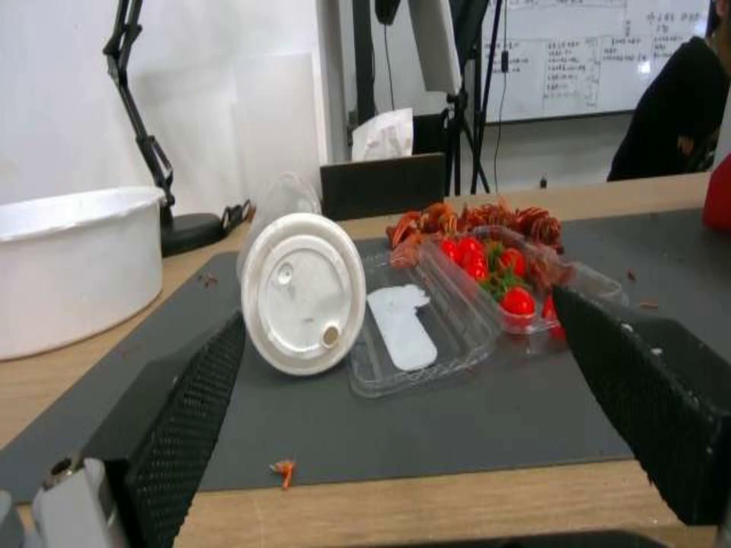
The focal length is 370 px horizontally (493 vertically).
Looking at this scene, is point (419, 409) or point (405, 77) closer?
point (419, 409)

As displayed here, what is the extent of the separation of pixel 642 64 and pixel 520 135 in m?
0.769

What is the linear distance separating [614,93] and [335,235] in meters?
2.852

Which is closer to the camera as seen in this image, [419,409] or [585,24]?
[419,409]

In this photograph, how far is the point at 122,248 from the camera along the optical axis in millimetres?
399

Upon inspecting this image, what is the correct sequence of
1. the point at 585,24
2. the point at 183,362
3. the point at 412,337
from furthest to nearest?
the point at 585,24
the point at 412,337
the point at 183,362

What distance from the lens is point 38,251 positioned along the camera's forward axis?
1.129 feet

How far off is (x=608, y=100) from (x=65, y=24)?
2.834 meters

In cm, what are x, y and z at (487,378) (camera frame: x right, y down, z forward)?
(8.8, 5.4, 26.3)

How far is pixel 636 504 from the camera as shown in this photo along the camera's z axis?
17.4cm

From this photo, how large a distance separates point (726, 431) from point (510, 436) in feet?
0.522

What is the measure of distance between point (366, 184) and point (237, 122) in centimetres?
27.4

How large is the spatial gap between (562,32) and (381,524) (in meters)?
2.736

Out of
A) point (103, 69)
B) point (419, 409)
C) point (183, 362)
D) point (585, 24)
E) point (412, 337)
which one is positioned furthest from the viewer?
point (585, 24)

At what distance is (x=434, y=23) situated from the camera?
1.228 m

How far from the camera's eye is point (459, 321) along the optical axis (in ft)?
1.004

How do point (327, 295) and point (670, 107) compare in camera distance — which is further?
point (670, 107)

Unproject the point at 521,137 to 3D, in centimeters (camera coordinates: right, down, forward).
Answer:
(116.2, -77.2, 271.1)

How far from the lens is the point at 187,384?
86 mm

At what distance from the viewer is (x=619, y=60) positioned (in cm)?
233.5

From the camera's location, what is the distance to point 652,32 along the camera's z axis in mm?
2287

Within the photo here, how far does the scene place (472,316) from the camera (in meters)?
0.296

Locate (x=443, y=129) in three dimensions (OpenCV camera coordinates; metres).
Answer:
(0.477, -0.666, 2.223)
